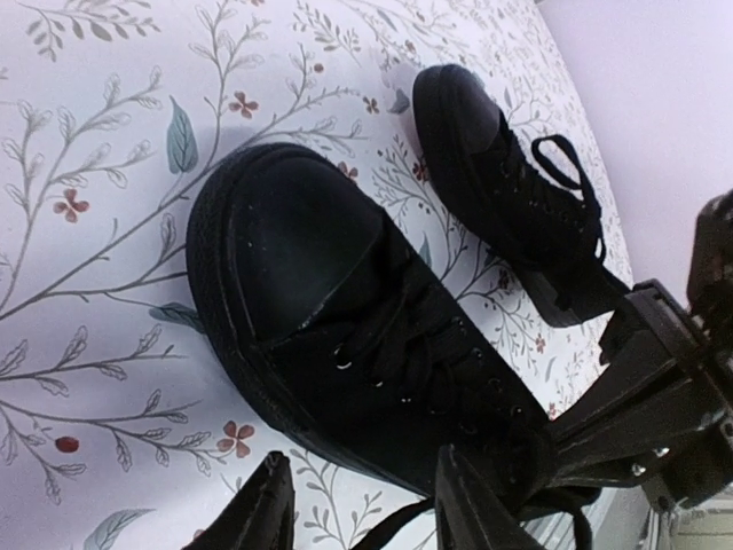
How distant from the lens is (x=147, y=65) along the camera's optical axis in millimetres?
131

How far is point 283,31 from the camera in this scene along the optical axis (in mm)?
182

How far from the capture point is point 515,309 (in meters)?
0.278

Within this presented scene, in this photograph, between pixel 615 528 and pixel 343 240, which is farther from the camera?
pixel 615 528

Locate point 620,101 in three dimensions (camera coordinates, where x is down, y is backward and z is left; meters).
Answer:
(-0.321, -0.588, -0.491)

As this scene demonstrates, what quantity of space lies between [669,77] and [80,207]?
838 millimetres

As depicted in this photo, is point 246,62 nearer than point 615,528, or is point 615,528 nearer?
point 246,62

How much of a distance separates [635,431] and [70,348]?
7.72 inches

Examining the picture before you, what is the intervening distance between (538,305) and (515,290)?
3.1 centimetres

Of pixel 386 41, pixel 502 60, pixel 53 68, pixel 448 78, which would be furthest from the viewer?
pixel 502 60

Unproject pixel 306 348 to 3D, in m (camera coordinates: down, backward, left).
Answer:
(0.024, -0.118, 0.017)

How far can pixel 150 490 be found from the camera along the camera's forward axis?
0.107 meters

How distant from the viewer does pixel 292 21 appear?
18.8 cm

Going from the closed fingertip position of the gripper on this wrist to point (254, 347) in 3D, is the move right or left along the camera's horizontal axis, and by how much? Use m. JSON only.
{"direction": "left", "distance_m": 0.033}

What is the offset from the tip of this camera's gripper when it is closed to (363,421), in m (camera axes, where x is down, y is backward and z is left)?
(0.001, -0.035, 0.000)

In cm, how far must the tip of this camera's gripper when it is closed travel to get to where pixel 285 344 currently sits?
4.3

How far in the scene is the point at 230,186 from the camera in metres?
0.111

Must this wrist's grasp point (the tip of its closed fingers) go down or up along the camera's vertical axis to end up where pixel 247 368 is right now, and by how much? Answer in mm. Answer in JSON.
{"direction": "up", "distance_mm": 21}

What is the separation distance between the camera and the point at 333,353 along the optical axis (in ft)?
0.401

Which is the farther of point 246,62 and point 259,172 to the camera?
point 246,62

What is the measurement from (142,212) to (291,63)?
11.2 cm

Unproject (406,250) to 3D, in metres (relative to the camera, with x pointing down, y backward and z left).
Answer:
(-0.007, -0.141, -0.016)

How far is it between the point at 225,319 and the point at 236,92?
107 mm

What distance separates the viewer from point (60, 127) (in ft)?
0.349

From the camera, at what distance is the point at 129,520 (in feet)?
0.323

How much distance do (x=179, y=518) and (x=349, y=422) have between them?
0.074 m

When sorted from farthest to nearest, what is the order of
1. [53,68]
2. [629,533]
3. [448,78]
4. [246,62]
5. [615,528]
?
[629,533] → [615,528] → [448,78] → [246,62] → [53,68]
